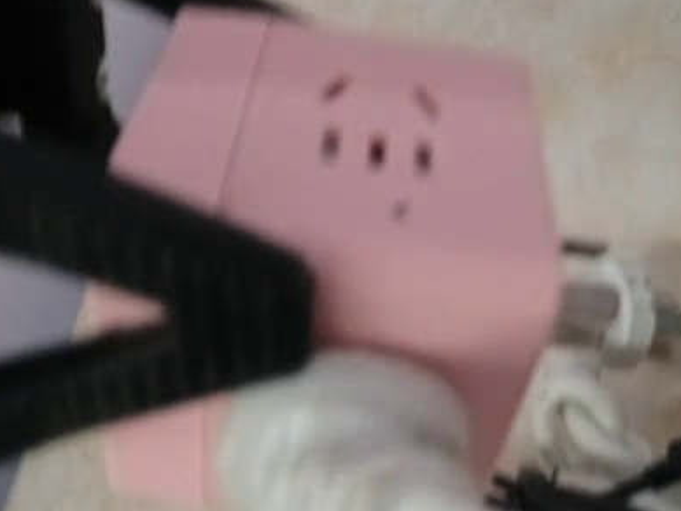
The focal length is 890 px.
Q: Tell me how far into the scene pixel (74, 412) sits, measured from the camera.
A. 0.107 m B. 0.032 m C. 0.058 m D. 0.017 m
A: A
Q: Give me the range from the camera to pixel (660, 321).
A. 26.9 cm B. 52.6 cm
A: A
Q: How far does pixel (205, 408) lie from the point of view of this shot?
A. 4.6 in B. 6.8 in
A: A
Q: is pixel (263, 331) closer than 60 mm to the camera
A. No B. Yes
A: A
